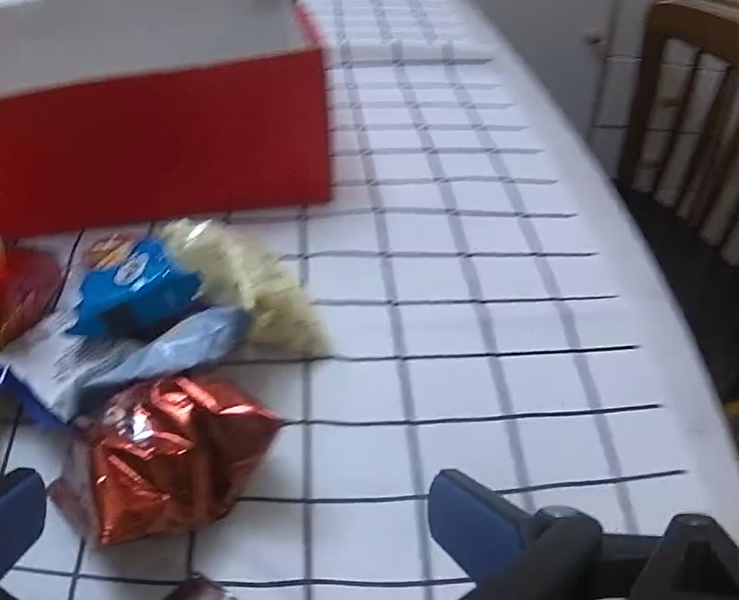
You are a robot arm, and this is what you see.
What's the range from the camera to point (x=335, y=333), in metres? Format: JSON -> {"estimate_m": 0.318}
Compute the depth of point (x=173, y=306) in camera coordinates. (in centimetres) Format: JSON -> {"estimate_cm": 28.5}
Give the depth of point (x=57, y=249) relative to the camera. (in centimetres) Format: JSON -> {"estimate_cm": 35.8}
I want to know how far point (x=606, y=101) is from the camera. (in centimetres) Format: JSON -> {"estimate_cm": 101.3}
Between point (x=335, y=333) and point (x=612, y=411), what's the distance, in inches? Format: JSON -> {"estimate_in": 5.8}
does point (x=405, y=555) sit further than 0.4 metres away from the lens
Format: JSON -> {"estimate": false}
